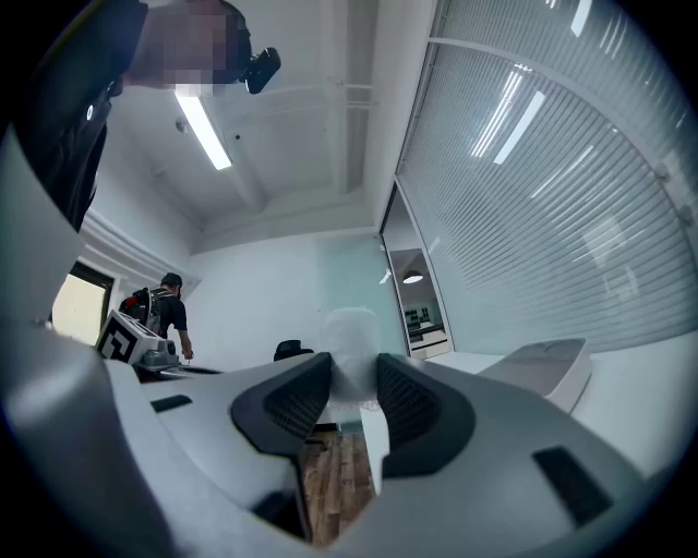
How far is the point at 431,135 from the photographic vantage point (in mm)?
739

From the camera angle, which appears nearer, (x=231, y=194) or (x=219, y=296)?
(x=219, y=296)

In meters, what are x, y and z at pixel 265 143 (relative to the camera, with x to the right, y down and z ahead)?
(-1.118, -1.726, 1.664)

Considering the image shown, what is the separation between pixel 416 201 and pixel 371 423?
126.9 centimetres

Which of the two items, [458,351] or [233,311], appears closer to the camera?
[458,351]

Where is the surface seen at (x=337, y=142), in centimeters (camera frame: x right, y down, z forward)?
(-17.4, -169.1, 175.4)

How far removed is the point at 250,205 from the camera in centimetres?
231.3

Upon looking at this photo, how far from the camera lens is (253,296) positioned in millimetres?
1862

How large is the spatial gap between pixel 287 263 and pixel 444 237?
68.91 inches

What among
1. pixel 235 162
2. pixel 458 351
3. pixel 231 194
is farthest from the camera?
pixel 231 194

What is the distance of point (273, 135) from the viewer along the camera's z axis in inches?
62.88

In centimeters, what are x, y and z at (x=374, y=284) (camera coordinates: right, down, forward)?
(27.5, 11.4, 191.8)

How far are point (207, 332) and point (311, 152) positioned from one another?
284.4cm

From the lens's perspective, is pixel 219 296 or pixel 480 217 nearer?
pixel 480 217

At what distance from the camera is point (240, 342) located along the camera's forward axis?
170.0cm

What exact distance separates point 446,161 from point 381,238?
141.8 centimetres

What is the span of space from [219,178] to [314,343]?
273.9 cm

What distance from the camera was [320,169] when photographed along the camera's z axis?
7.408ft

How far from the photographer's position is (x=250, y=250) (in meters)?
2.049

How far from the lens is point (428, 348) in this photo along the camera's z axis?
6.435 ft

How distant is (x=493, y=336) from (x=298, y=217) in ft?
8.626

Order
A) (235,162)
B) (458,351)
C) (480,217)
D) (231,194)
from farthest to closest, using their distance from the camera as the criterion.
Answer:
(231,194)
(235,162)
(458,351)
(480,217)

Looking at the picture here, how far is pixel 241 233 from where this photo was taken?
2.342 m
